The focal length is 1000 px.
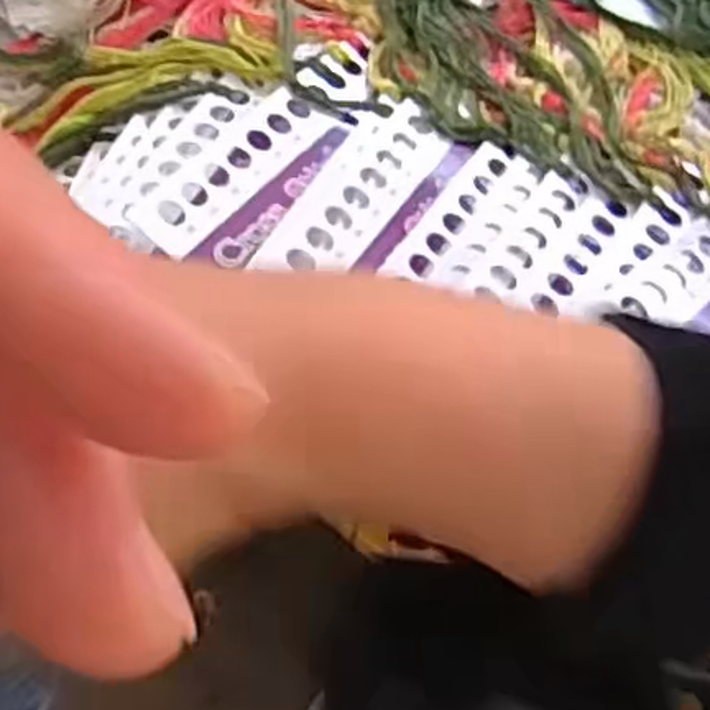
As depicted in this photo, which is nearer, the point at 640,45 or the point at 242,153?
the point at 242,153

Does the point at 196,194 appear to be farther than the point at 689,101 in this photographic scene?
No

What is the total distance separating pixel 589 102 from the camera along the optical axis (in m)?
0.455

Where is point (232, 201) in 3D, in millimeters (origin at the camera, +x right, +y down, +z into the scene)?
(-50, -64, 409)

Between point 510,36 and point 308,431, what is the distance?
1.227 ft

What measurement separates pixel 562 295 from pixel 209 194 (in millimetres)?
150

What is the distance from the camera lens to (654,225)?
0.425 meters

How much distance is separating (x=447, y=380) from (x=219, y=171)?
289 mm

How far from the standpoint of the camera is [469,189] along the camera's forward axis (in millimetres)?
425

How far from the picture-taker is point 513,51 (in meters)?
0.470

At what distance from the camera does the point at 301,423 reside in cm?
14.8

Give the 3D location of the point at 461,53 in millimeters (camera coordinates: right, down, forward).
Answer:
(50, -142, 456)

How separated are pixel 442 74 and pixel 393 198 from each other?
7.6 centimetres

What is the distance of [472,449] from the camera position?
15.1 centimetres

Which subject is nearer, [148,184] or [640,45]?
[148,184]

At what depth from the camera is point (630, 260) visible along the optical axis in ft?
1.358

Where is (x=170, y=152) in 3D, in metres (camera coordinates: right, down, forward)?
(-0.082, -0.090, 0.439)

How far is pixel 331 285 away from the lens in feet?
0.496

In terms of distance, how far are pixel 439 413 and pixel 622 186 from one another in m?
0.313

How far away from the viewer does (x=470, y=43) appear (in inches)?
18.07
